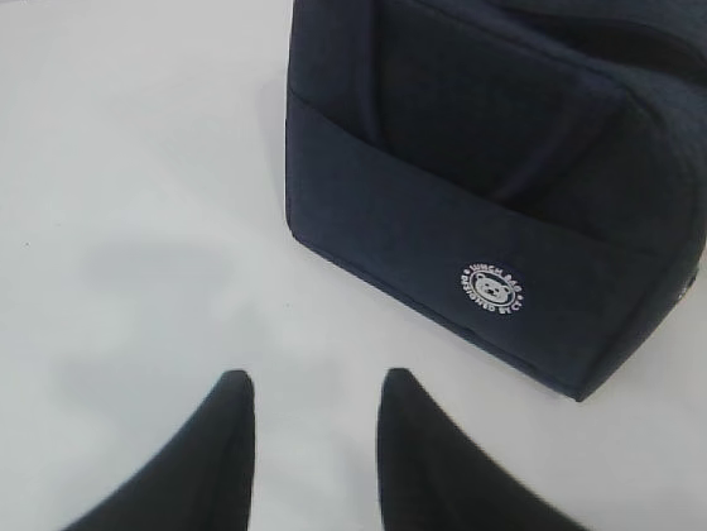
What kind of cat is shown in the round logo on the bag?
The logo shows a bear's face, not a cat.
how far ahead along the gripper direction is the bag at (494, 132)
17.0 centimetres.
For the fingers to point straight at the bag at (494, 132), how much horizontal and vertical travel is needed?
Right by 7.9 centimetres, then up by 2.3 centimetres.
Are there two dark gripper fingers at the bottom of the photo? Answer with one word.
Yes
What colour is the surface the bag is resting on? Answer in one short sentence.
The surface is white.
